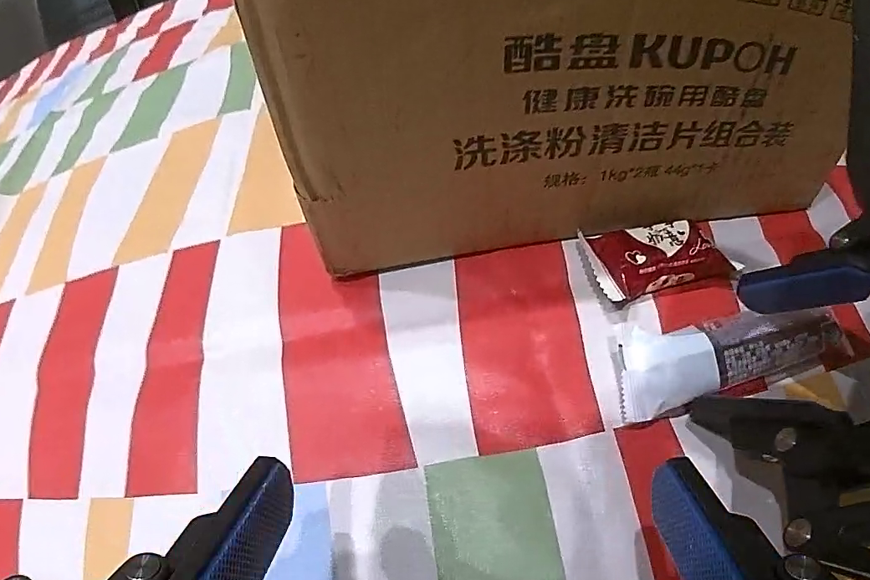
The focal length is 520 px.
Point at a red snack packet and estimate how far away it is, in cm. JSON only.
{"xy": [633, 264], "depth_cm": 17.6}
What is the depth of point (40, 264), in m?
0.216
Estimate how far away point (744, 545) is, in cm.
7.8
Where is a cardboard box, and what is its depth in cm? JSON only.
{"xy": [508, 37], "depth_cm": 12.0}
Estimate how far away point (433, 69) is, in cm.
12.5
